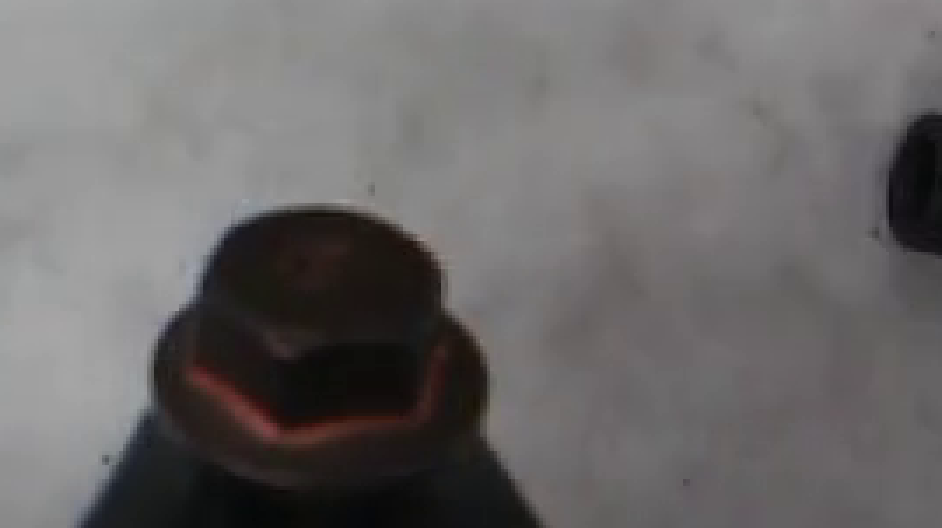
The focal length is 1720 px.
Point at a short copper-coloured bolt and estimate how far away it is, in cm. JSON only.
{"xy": [316, 368], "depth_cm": 9.7}
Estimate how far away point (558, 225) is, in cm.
22.6
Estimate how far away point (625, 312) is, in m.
0.225
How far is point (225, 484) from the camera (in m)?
0.099
